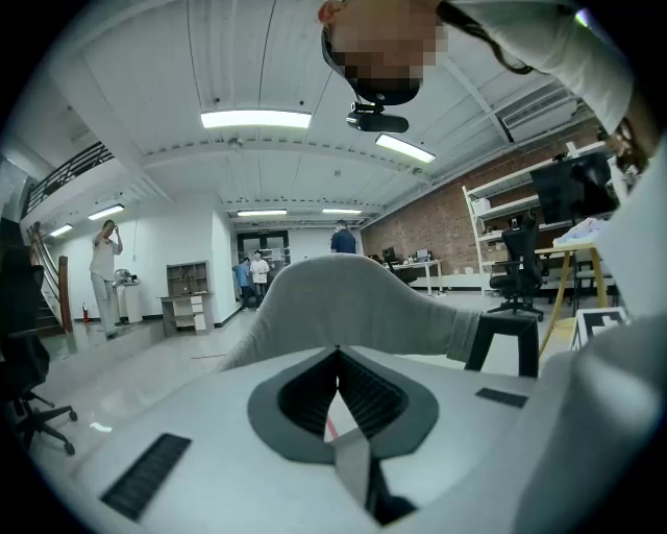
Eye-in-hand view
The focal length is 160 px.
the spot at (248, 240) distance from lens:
4.20 metres
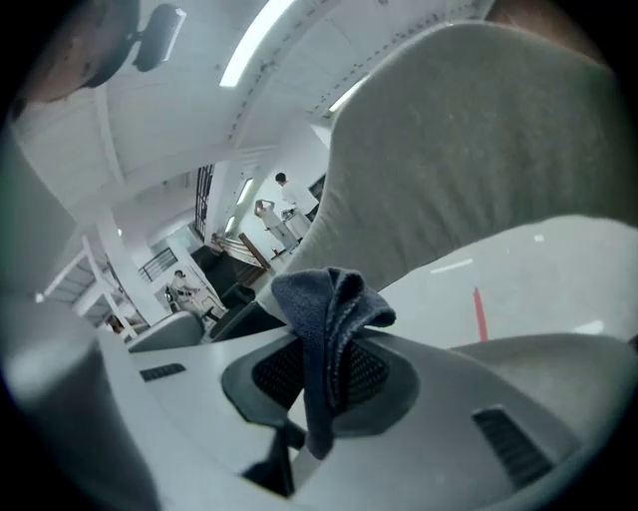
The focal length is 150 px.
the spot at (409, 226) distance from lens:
0.17 metres
